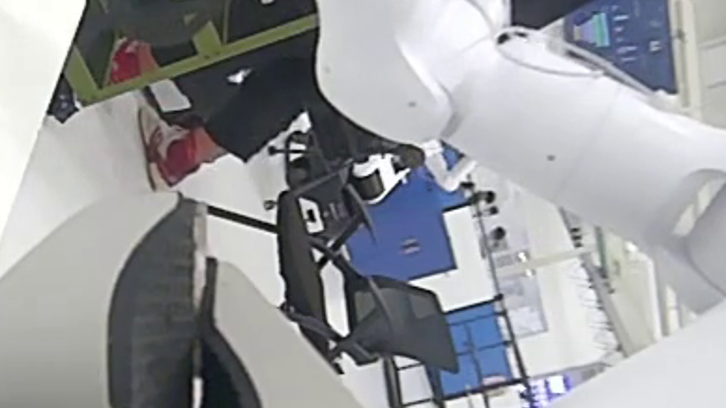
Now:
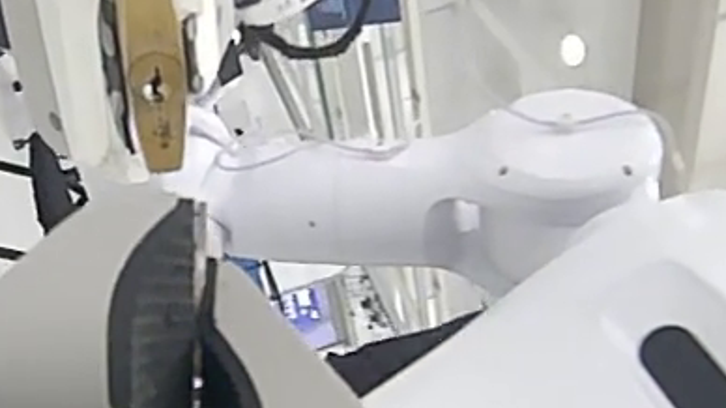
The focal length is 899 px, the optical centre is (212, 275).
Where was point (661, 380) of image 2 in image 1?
out of view
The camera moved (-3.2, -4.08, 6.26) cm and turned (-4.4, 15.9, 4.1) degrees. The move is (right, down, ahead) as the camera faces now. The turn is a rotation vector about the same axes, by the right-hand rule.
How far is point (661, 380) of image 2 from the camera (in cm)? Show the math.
Same point in image 1: out of view, so can't triangulate
Depth by eye ≈ 35.9 cm
